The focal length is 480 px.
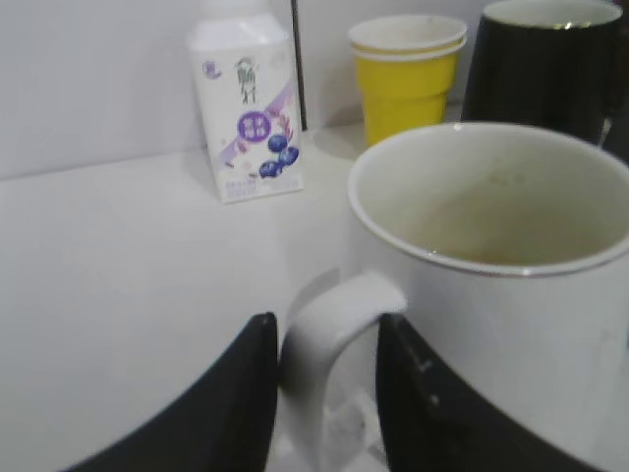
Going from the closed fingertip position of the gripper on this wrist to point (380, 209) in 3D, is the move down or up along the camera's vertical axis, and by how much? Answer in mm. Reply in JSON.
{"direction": "up", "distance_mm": 39}

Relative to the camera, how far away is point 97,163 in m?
0.358

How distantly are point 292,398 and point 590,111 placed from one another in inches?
10.74

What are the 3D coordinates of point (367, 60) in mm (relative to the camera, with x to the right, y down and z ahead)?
(31, -93, 285)

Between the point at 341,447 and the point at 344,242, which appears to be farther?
the point at 344,242

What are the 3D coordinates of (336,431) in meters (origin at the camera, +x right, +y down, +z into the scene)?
(0.006, 0.062, 0.143)

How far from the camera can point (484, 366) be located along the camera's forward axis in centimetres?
11.8

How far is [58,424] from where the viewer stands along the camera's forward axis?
0.574ft

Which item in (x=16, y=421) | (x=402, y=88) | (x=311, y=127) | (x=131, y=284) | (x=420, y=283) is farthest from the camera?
(x=311, y=127)

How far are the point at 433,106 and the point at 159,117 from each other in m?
0.194

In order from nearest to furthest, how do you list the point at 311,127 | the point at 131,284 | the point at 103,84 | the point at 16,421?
1. the point at 16,421
2. the point at 131,284
3. the point at 103,84
4. the point at 311,127

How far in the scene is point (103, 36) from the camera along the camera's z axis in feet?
1.041

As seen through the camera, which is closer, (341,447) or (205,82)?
(341,447)

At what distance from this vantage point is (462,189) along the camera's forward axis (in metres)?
0.175

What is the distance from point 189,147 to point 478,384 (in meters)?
0.299

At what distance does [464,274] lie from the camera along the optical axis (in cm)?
10.8

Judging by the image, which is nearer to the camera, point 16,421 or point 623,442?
point 623,442

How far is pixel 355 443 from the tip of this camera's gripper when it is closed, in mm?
38

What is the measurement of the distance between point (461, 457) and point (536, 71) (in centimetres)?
27.7

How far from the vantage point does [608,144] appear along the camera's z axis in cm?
21.7

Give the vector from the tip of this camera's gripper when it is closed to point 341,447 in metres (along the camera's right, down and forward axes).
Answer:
(0.005, 0.031, 0.022)

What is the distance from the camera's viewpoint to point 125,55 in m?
0.326

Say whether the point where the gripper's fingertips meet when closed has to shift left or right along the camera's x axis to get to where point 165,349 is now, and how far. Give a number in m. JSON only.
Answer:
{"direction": "left", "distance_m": 0.064}

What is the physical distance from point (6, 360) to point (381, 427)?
0.171 meters

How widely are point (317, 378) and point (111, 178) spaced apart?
27.3 centimetres

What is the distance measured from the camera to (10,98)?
1.054 ft

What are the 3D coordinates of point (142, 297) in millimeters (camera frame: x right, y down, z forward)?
(-82, 37, 230)
